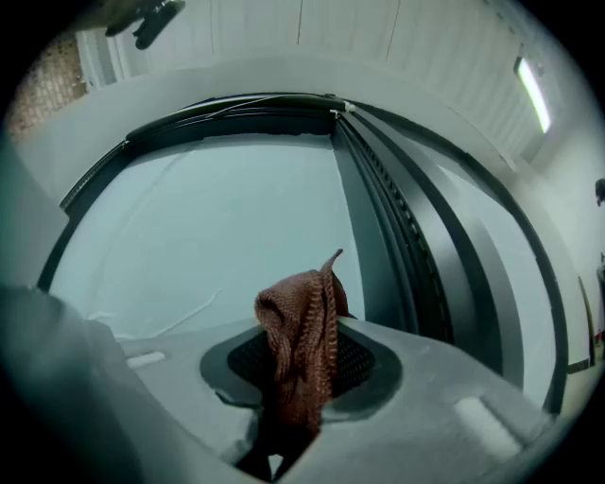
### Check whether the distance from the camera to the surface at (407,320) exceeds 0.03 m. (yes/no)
yes

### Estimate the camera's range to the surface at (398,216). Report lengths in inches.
4.2

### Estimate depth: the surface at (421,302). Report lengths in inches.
2.8

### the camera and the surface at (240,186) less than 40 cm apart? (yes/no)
yes

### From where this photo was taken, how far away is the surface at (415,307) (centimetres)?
7.5

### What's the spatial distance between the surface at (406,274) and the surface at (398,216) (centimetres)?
4.9

